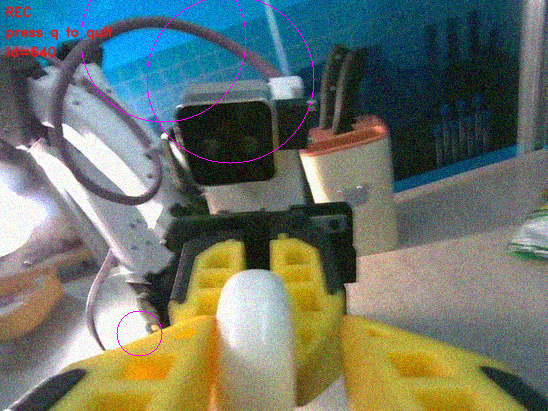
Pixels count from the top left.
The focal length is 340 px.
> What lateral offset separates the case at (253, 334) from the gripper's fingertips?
Left by 0.7 cm
